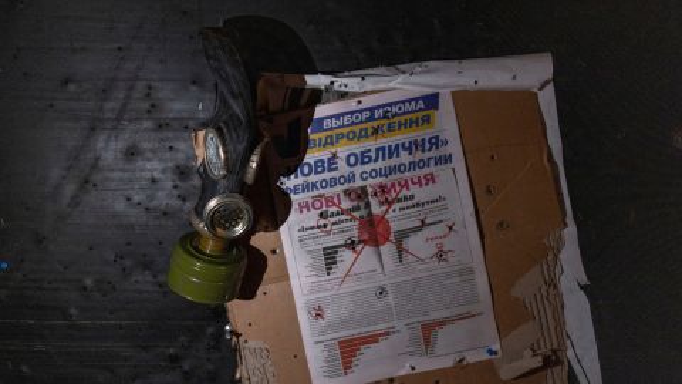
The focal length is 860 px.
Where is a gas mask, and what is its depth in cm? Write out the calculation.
Position in the image: (239, 154)
Endpoints: (205, 302), (270, 20)
Size in the image = √((270 − 205)² + (302 − 20)²) = 289 px
True size ≈ 39.0 cm
Distance from the camera = focal length × true size ÷ size in the image = 860 × 39.0 ÷ 289 = 116.1 cm
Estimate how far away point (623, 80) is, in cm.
125.0
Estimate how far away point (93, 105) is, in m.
1.253
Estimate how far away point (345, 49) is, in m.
1.240
